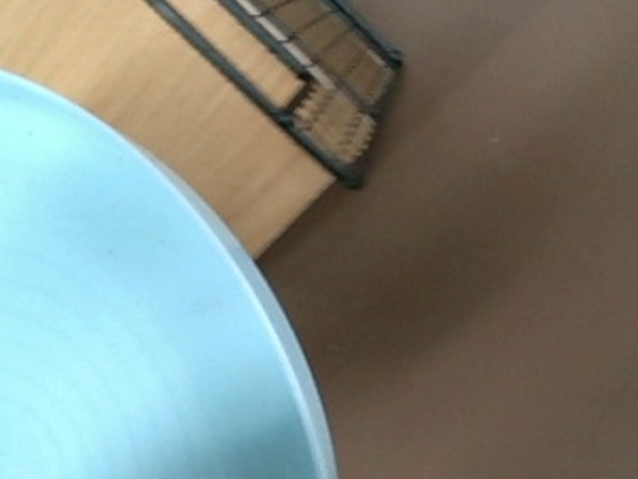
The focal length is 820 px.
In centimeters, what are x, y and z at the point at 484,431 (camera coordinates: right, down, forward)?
(11.2, 12.9, 54.3)

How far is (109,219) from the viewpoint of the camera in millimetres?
180

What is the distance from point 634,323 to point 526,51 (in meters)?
0.184

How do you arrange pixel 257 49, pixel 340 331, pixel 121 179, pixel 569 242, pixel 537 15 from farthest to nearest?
pixel 340 331
pixel 569 242
pixel 537 15
pixel 257 49
pixel 121 179

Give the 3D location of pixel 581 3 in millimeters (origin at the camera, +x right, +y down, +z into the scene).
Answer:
(145, -130, 441)

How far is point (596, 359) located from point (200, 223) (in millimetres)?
419

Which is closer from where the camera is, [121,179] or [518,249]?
[121,179]

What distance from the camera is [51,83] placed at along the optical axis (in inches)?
13.22

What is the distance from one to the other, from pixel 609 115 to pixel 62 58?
0.296 meters

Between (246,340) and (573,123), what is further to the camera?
(573,123)

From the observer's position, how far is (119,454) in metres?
0.198

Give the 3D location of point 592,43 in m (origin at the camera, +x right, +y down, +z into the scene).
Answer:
(0.153, -0.110, 0.448)

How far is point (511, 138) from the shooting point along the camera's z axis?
47.3cm

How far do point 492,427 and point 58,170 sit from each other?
16.68 inches

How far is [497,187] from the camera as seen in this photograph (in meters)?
0.484

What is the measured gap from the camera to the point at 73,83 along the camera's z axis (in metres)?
0.335

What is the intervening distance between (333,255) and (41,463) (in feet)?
1.057

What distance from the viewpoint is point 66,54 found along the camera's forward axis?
330 millimetres

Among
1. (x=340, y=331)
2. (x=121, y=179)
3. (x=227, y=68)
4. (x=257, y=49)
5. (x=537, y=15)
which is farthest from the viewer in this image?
(x=340, y=331)

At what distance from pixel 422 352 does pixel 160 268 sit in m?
0.372

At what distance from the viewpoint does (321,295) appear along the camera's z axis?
52.7 cm

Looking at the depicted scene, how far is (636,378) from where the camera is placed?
514 mm
